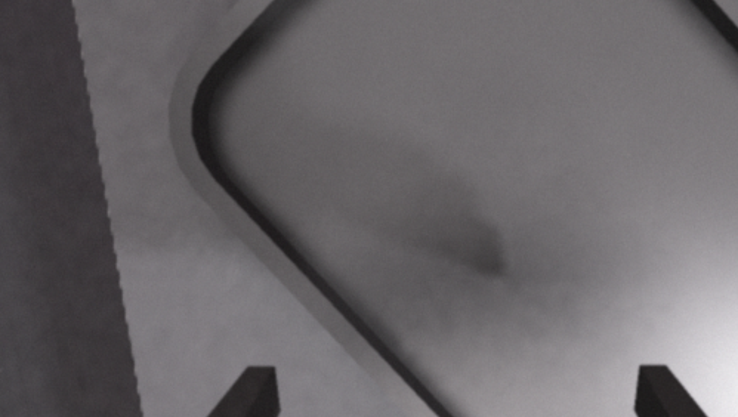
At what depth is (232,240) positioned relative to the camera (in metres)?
0.212

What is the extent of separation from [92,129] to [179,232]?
1.681 feet

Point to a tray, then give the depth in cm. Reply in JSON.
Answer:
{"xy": [579, 209], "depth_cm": 17.9}

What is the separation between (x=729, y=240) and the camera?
167 millimetres

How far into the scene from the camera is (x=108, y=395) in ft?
2.080

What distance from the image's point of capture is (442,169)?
0.621ft

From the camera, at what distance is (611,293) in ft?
0.581

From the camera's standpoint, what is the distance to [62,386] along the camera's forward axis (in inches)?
22.82

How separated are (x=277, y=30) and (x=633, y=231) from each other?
140mm

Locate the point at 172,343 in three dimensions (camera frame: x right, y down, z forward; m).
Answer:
(-0.072, 0.052, 0.221)

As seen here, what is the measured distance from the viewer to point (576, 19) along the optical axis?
17.6 cm

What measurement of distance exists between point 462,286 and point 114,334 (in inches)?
22.40

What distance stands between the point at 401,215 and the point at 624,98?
8.5 centimetres

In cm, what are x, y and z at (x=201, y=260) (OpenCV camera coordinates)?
(-6.0, 2.0, 21.6)

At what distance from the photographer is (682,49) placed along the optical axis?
0.552ft
